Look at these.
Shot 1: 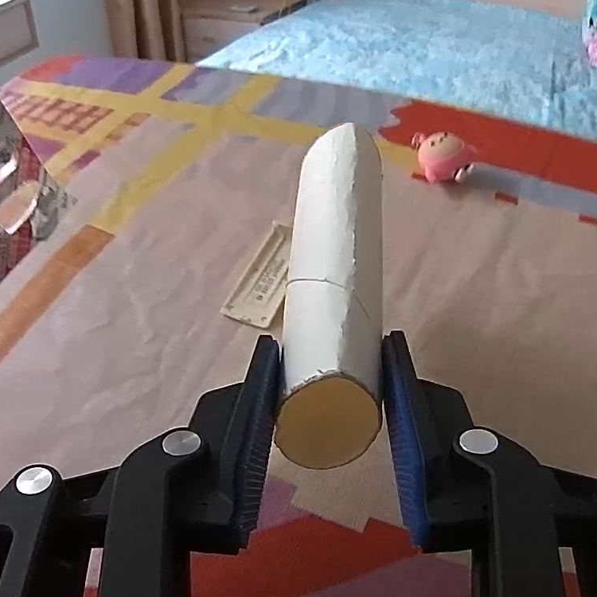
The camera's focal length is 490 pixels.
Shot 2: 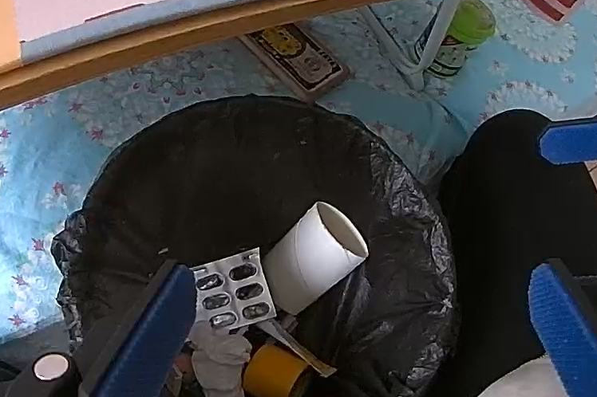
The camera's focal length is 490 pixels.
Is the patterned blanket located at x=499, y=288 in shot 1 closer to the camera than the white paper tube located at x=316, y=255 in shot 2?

yes

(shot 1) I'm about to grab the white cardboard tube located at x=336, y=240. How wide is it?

2.3cm

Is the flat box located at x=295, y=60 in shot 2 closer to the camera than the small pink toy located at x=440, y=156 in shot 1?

no

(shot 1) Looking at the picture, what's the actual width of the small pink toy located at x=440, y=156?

3.3cm

